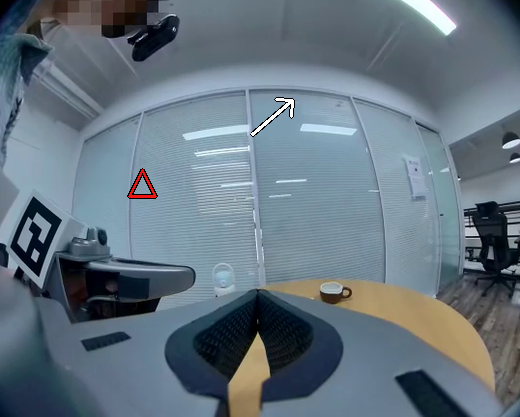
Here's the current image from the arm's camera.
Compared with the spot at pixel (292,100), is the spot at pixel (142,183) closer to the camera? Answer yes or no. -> Yes
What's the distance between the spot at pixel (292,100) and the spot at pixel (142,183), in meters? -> About 1.508 m
